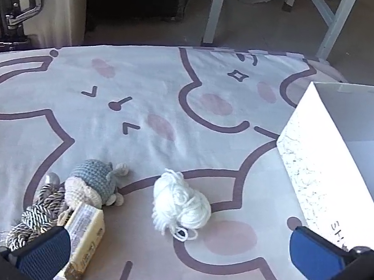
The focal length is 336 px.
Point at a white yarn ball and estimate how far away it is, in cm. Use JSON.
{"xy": [181, 201], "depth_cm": 32.4}
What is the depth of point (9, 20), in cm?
46.4
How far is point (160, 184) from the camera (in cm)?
34.5
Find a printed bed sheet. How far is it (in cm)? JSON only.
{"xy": [114, 112], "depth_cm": 44.6}
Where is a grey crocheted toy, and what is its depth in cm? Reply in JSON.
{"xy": [96, 181], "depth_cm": 32.5}
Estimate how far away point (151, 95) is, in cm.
47.7
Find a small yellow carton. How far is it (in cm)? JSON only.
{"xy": [85, 239], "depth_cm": 28.2}
